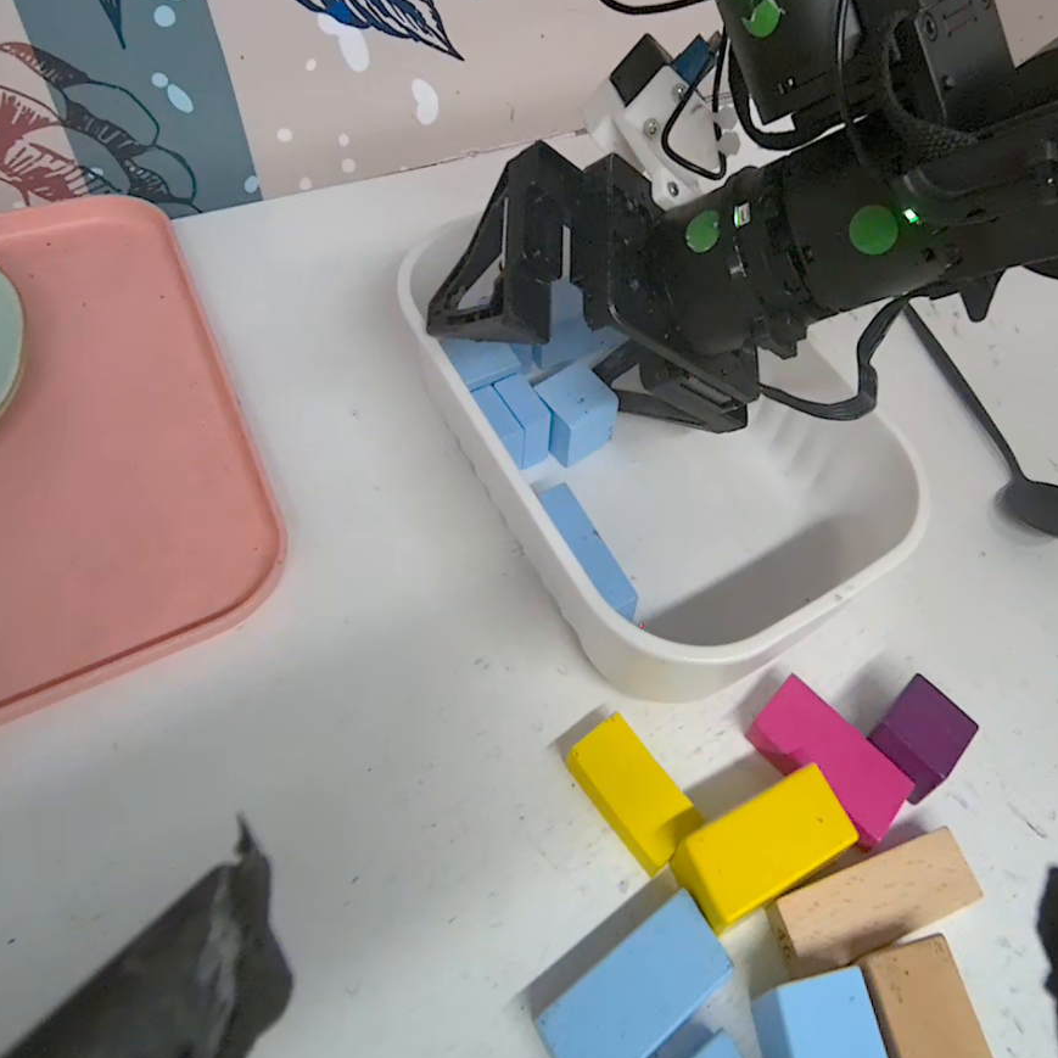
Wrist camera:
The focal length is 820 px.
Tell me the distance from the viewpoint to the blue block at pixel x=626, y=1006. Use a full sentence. The camera sees the blue block at pixel x=626, y=1006 at a depth of 25.8 cm.
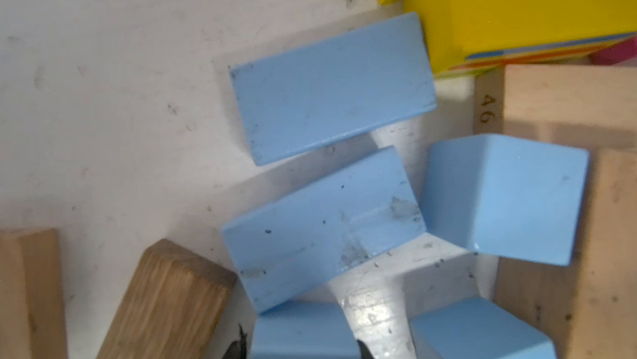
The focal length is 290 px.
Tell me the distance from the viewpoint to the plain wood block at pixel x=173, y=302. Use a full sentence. The camera sees the plain wood block at pixel x=173, y=302 at a depth of 8.9 cm.
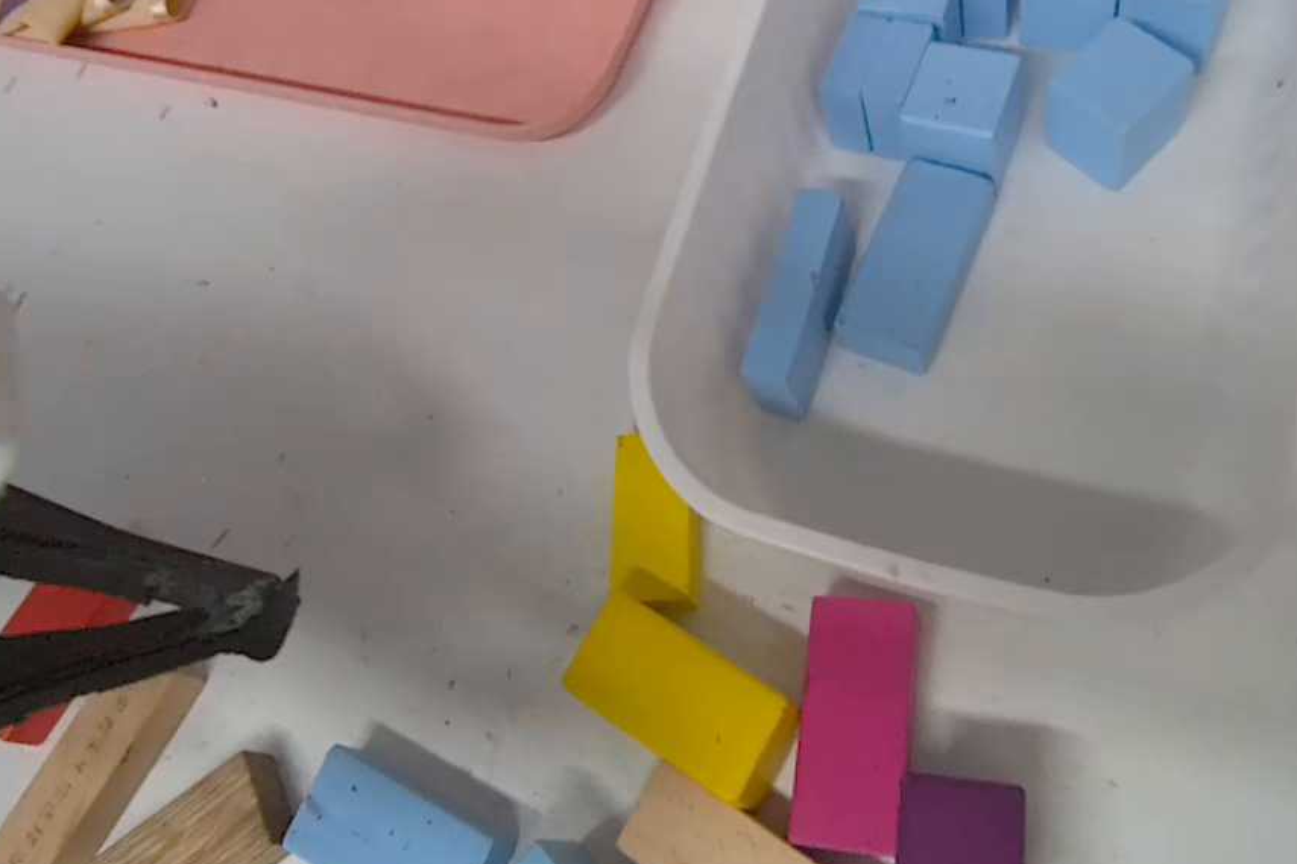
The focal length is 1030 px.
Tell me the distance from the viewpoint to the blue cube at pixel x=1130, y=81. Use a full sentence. The camera sees the blue cube at pixel x=1130, y=81 at a depth of 30.5 cm.
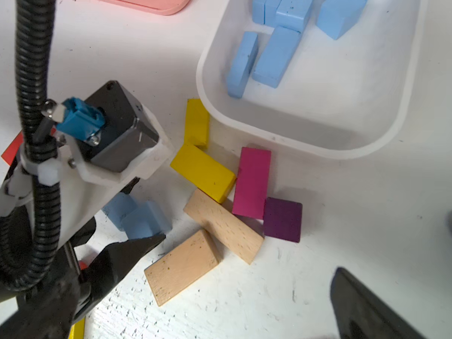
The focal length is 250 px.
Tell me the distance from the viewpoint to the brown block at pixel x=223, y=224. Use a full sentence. The camera sees the brown block at pixel x=223, y=224 at a depth of 22.8 cm.
